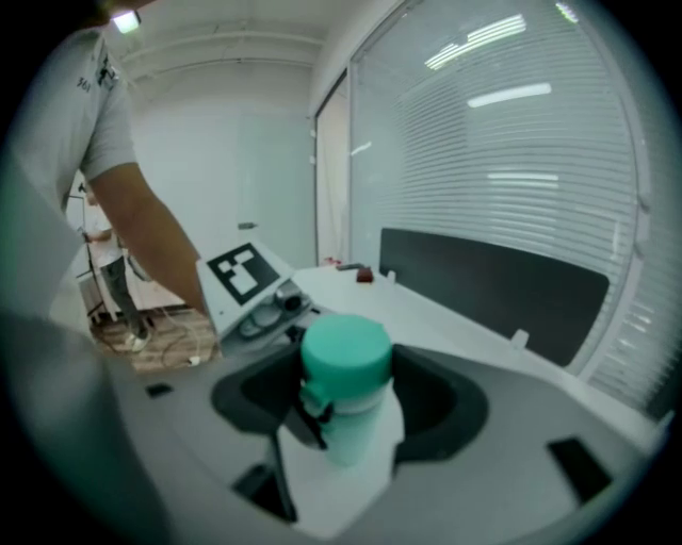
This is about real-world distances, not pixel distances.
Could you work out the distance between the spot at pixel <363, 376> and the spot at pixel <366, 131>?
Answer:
Around 44 in
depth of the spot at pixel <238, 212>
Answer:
Around 60 in
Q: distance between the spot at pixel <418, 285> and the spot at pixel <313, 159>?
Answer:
Around 74 in
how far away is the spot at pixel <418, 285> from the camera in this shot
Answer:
Around 23 in
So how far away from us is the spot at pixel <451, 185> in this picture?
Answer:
Around 17 in
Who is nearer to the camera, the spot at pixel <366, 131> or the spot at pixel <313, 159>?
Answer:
The spot at pixel <366, 131>
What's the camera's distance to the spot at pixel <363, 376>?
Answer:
Around 3 in
